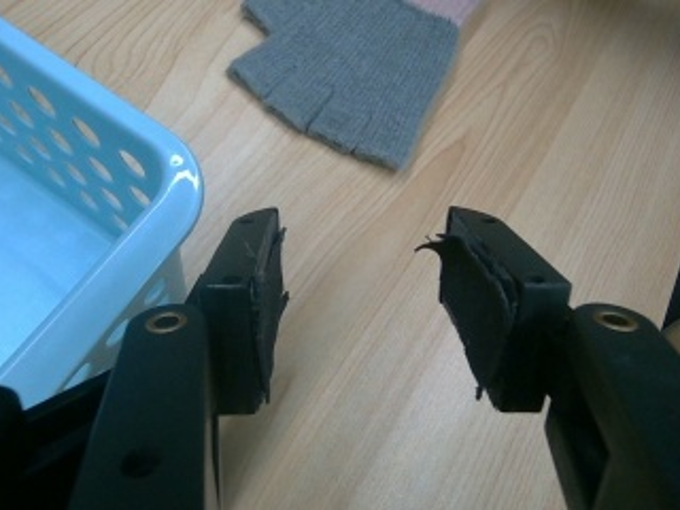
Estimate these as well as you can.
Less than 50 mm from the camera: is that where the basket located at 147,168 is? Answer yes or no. No
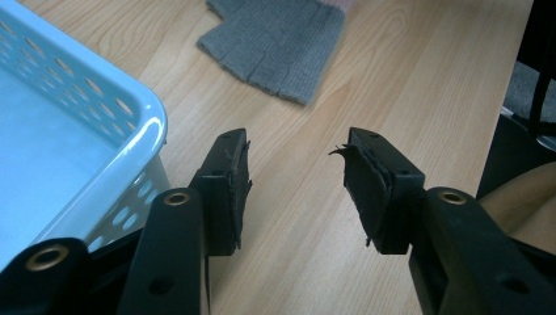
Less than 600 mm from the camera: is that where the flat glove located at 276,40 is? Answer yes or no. Yes
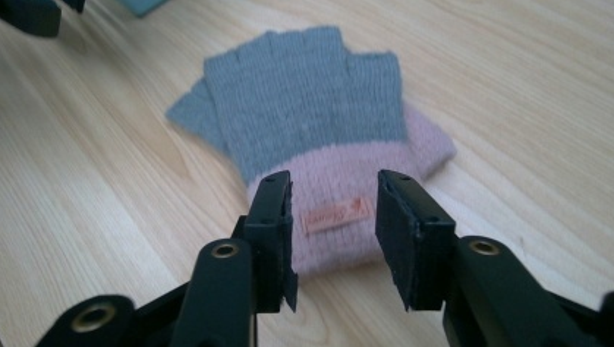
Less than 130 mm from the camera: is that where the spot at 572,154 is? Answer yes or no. No
